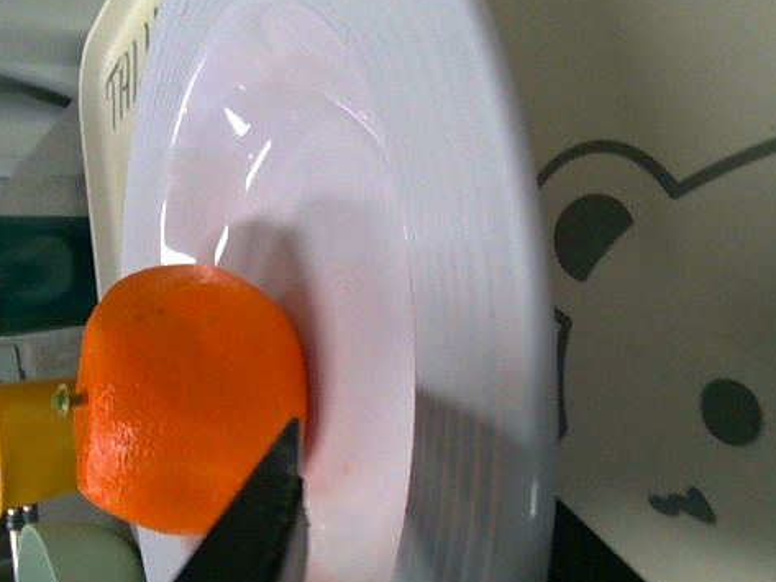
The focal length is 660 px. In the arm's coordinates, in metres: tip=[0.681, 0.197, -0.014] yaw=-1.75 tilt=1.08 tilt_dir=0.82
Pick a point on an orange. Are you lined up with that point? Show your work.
Orange: at (192, 381)
Where the gripper would land, going straight down: (560, 403)
Gap right in the picture: about -0.069 m
Gap up in the picture: about -0.003 m
Picture right, in the arm's axes = (cos(yaw), sin(yaw)) = (cos(-1.75), sin(-1.75)) = (-0.178, -0.984)
Picture up, in the arm's axes = (-sin(yaw), cos(yaw)) = (0.984, -0.178)
Move = gap right * picture right + gap up * picture up = -0.069 * (-0.178, -0.984) + (-0.003) * (0.984, -0.178) = (0.009, 0.068) m
Target = tip + move = (0.681, 0.197) + (0.009, 0.068) = (0.690, 0.265) m
Distance to move = sqrt(0.009^2 + 0.068^2) = 0.069 m
Lined up (within 0.02 m)? 0.069 >= 0.02, so no
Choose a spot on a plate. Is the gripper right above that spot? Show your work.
Plate: at (332, 151)
Where the gripper would land, going straight down: (560, 403)
Gap right in the picture: about -0.058 m
Gap up in the picture: about 0.055 m
Picture right, in the arm's axes = (cos(yaw), sin(yaw)) = (cos(-1.75), sin(-1.75)) = (-0.178, -0.984)
Picture up, in the arm's axes = (-sin(yaw), cos(yaw)) = (0.984, -0.178)
Move = gap right * picture right + gap up * picture up = -0.058 * (-0.178, -0.984) + 0.055 * (0.984, -0.178) = (0.064, 0.047) m
Target = tip + move = (0.681, 0.197) + (0.064, 0.047) = (0.745, 0.244) m
Distance to move = sqrt(0.064^2 + 0.047^2) = 0.079 m
Lined up (within 0.02 m)? 0.079 >= 0.02, so no
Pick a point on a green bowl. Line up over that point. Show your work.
Green bowl: at (79, 572)
Where the gripper would land, going straight down: (560, 403)
Gap right in the picture: about -0.217 m
Gap up in the picture: about -0.114 m
Picture right, in the arm's axes = (cos(yaw), sin(yaw)) = (cos(-1.75), sin(-1.75)) = (-0.178, -0.984)
Picture up, in the arm's axes = (-sin(yaw), cos(yaw)) = (0.984, -0.178)
Move = gap right * picture right + gap up * picture up = -0.217 * (-0.178, -0.984) + (-0.114) * (0.984, -0.178) = (-0.074, 0.234) m
Target = tip + move = (0.681, 0.197) + (-0.074, 0.234) = (0.607, 0.431) m
Distance to move = sqrt((-0.074)^2 + 0.234^2) = 0.245 m
Lined up before moving (within 0.02 m)? 0.245 >= 0.02, so no
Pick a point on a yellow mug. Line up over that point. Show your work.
Yellow mug: at (25, 441)
Where the gripper would land, going straight down: (560, 403)
Gap right in the picture: about -0.289 m
Gap up in the picture: about -0.070 m
Picture right, in the arm's axes = (cos(yaw), sin(yaw)) = (cos(-1.75), sin(-1.75)) = (-0.178, -0.984)
Picture up, in the arm's axes = (-sin(yaw), cos(yaw)) = (0.984, -0.178)
Move = gap right * picture right + gap up * picture up = -0.289 * (-0.178, -0.984) + (-0.070) * (0.984, -0.178) = (-0.017, 0.297) m
Target = tip + move = (0.681, 0.197) + (-0.017, 0.297) = (0.664, 0.494) m
Distance to move = sqrt((-0.017)^2 + 0.297^2) = 0.297 m
Lined up before moving (within 0.02 m)? 0.297 >= 0.02, so no
